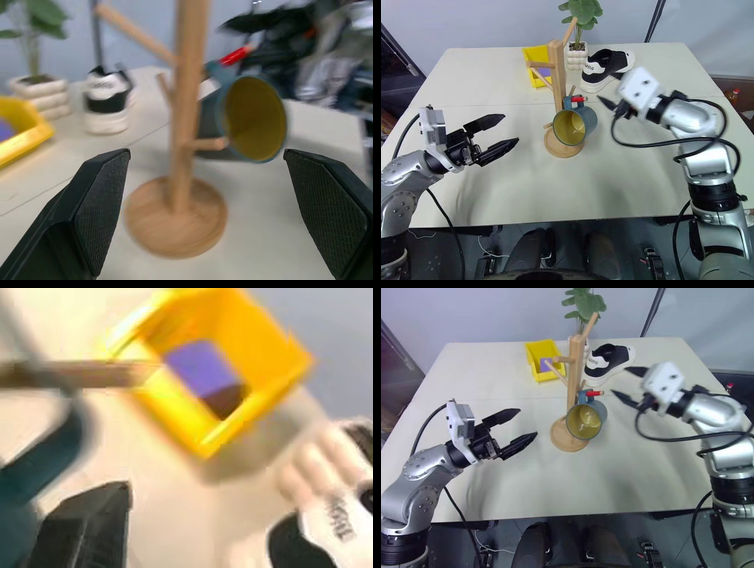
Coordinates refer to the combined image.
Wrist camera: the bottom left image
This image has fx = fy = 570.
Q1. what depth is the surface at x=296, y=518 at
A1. approximately 31.7 cm

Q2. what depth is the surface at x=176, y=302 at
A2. approximately 44.7 cm

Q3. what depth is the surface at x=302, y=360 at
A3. approximately 45.9 cm

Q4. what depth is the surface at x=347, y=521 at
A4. approximately 29.5 cm

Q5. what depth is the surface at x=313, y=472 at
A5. approximately 36.3 cm

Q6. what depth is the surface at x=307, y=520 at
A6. approximately 30.7 cm

